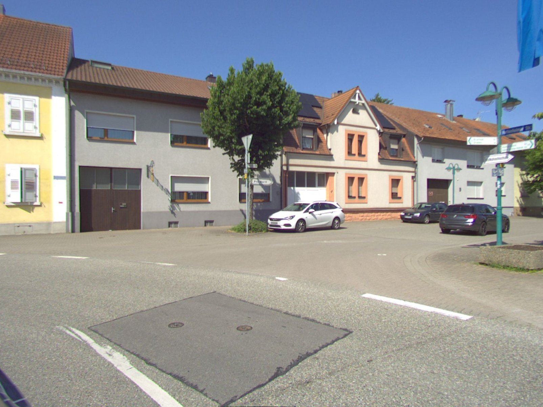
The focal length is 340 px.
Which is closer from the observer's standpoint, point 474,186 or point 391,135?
point 391,135

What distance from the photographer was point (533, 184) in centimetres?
3258

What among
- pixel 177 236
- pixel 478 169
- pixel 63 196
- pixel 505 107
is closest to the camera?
pixel 505 107

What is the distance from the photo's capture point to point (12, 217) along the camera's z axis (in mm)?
14883

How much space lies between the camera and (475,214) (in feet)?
48.2

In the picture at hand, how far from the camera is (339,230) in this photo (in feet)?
55.8

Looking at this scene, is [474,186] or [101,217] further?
[474,186]

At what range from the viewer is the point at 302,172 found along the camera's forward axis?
2301 cm

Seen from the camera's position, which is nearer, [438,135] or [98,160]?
[98,160]

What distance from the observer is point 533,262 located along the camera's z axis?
21.6ft

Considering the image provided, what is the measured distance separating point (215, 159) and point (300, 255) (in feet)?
39.4

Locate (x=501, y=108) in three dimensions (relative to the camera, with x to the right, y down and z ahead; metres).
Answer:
(5.89, -2.38, 8.89)

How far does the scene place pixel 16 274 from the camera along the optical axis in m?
7.02

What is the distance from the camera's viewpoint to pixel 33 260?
853 centimetres

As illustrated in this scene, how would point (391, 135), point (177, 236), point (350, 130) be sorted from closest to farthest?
point (177, 236), point (350, 130), point (391, 135)

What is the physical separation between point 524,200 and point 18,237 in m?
43.2

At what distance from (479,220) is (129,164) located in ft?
54.6

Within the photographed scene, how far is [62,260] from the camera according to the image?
28.0ft

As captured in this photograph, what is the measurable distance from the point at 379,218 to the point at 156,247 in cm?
1902

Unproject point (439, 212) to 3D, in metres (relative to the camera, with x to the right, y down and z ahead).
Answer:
(7.70, 0.40, 15.80)

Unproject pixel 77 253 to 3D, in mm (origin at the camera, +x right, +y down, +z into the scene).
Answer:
(-5836, 1468, 9982)

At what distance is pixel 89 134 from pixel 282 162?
36.3 ft

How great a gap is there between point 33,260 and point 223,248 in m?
5.12
